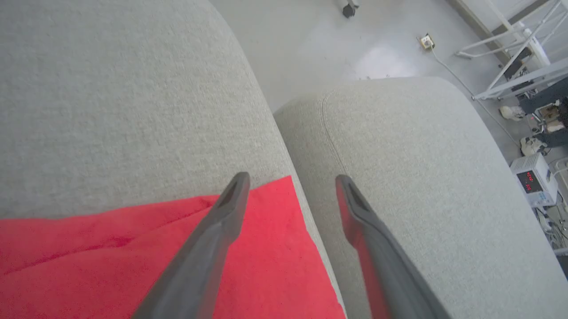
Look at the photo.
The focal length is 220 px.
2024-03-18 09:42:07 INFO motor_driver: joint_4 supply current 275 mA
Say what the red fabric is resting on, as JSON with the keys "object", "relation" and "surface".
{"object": "red fabric", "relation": "on", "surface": "grey surface"}
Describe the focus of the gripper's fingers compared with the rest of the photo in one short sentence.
The dark fingers in the foreground are blurry, while the surfaces behind them look sharper.
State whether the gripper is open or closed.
Open
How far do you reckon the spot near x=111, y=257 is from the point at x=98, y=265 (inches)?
0.3 in
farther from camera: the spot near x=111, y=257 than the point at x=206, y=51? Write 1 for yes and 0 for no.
0
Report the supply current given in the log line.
275 mA
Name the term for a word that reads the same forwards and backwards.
Palindrome
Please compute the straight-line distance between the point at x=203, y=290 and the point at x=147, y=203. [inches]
4.7 in
